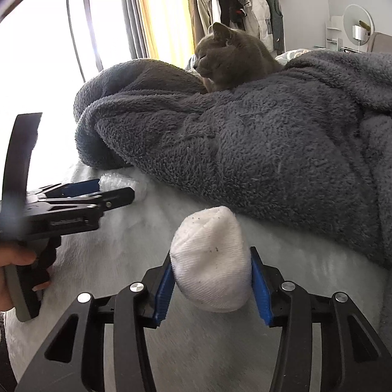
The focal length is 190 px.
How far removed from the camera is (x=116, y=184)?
0.21 meters

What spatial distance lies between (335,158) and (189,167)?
0.14 metres

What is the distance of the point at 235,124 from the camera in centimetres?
18.6

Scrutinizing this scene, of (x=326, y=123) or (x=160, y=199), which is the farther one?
(x=160, y=199)

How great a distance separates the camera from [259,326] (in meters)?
0.10

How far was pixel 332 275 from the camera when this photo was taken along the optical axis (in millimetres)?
119

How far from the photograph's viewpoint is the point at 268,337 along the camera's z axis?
96mm

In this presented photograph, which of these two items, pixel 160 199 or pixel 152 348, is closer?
pixel 152 348

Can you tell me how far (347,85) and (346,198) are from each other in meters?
0.16

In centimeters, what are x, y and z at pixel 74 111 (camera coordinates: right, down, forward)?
(-27.5, -18.8, 31.4)

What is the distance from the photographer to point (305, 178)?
0.13 meters

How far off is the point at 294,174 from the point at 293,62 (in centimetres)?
27.0

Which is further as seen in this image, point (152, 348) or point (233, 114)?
point (233, 114)

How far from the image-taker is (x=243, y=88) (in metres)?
0.23

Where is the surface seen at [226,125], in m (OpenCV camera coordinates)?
(0.032, -0.077, 0.189)

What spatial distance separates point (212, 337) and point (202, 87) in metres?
0.39

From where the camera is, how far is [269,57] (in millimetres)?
263
